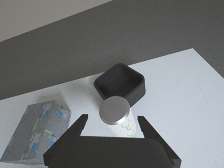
Q1. Is the bin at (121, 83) on the left or right of the gripper as seen in the photo?
A1. Pretty sure it's right.

Q2. What three-part shift, in the hand's frame, reaches the can (m)?
A2. That's 0.010 metres to the right, 0.034 metres down and 0.055 metres forward.

Q3. For the TCP to reach the box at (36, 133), what translation is needed in the TCP frame (m)?
A3. 0.192 metres to the left, 0.109 metres down and 0.099 metres forward to reach the box.

Q4. Please estimate how far the bin lies ahead of the gripper tips along its pointing axis. Answer in m.
A4. The bin: 0.271 metres.

